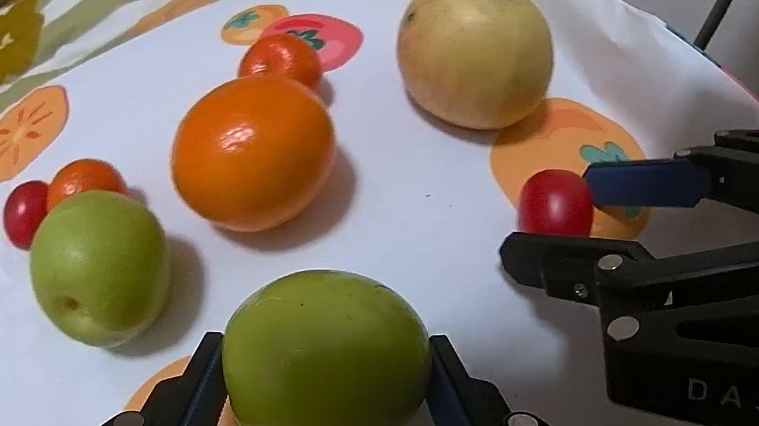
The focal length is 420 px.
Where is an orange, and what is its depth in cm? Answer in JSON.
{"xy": [252, 155], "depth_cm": 12.7}
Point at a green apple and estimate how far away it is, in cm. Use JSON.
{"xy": [328, 361], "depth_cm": 8.5}
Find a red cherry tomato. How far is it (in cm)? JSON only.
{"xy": [554, 201], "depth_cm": 13.1}
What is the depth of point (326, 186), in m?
0.170
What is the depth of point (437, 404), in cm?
9.9
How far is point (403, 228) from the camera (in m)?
0.158
